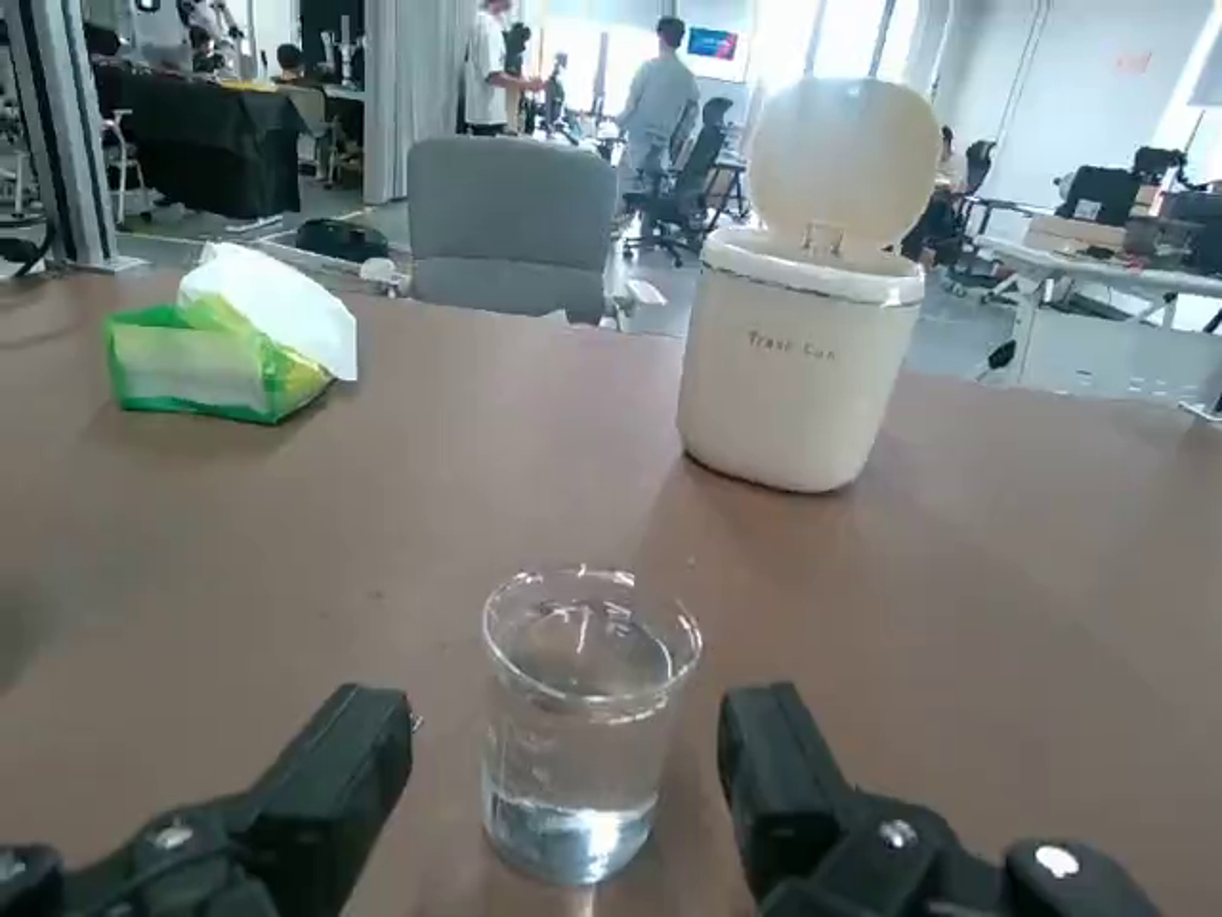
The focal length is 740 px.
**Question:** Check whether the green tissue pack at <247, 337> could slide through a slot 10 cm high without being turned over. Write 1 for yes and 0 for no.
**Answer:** 1

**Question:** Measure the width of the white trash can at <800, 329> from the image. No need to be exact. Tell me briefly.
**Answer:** Probably around 12 cm.

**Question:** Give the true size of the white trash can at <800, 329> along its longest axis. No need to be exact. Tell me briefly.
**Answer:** 24 cm or so.

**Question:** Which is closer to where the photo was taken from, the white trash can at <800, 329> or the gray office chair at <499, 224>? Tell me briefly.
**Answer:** The white trash can, by the look of it.

